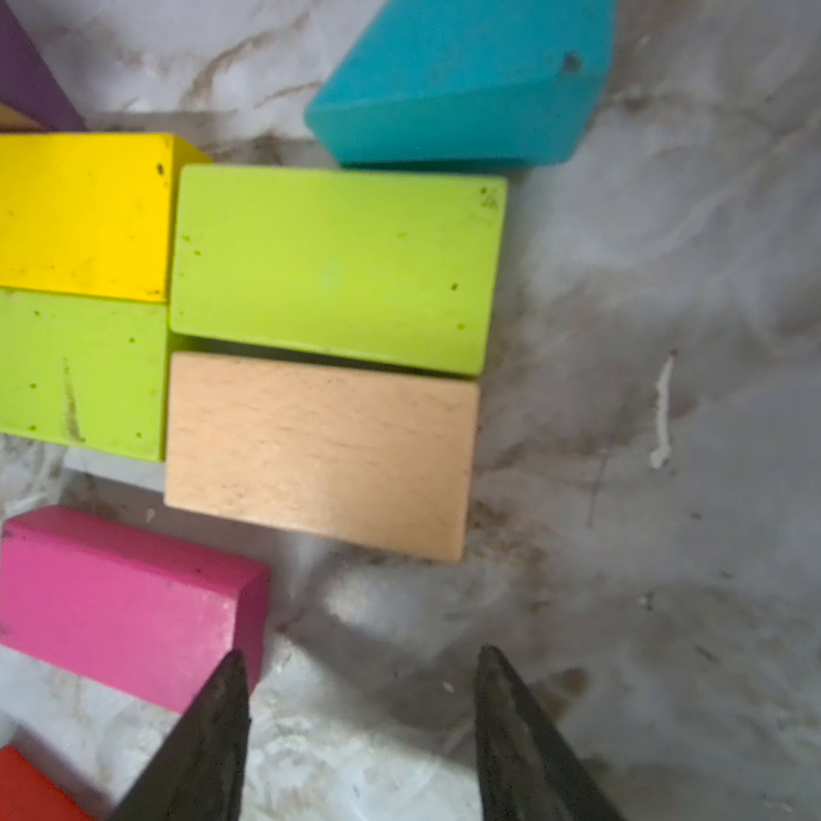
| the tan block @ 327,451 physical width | 29 millimetres |
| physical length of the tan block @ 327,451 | 58 millimetres |
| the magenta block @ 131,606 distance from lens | 98 millimetres |
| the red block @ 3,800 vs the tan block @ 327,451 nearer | the tan block |
